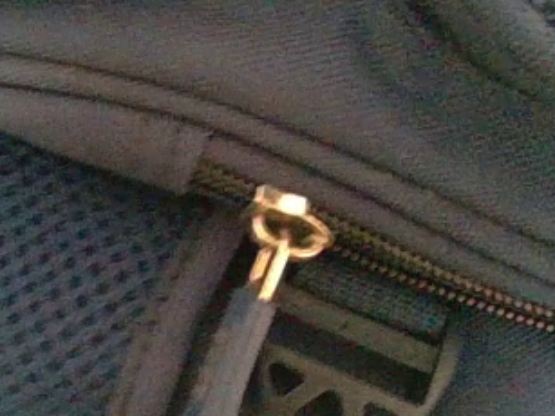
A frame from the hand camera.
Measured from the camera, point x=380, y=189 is 99 mm away.
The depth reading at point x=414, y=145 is 99 mm.
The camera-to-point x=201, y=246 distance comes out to 106 mm.
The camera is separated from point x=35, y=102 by 95 mm.
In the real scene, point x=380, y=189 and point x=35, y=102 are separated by 49 mm, point to point.
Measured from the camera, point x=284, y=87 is 96 mm away.
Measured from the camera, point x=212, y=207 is 107 mm away.
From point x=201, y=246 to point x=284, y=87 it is 27 mm.
